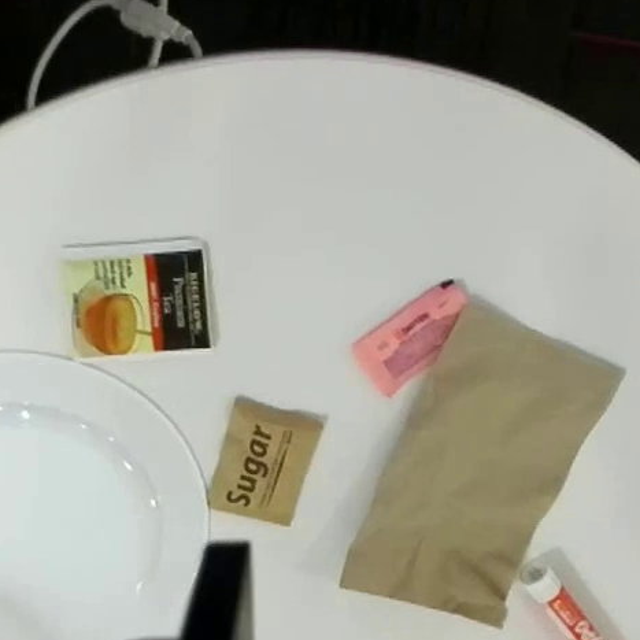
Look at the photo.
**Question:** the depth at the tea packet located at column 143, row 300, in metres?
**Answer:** About 0.468 m

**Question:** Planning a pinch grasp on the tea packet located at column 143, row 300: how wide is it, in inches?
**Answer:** About 2.4 in

